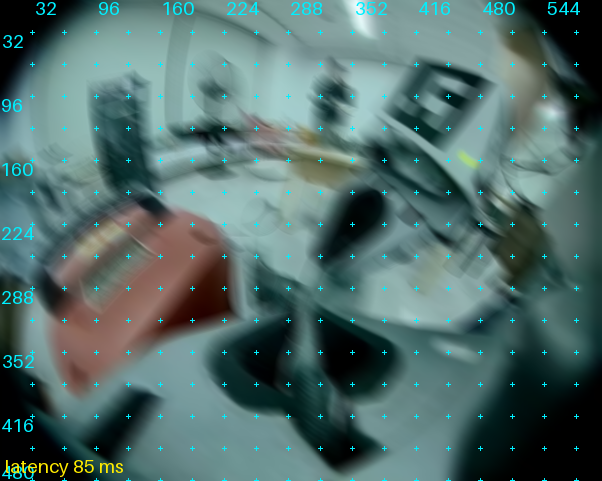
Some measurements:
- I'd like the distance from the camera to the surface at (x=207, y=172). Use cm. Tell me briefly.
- 154 centimeters.
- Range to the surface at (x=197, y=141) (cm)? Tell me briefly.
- Looks like 164 centimeters.
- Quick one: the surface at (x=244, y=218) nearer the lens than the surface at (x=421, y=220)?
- No
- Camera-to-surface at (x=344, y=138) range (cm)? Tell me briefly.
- It's roughly 288 centimeters from the lens.
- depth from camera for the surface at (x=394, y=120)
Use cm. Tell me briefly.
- The camera is 8 centimeters from the surface at (x=394, y=120).
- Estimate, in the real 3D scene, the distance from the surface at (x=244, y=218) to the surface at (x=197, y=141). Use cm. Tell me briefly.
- Around 195 centimeters, point to point.
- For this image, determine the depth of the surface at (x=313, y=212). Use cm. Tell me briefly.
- The camera is 108 centimeters from the surface at (x=313, y=212).
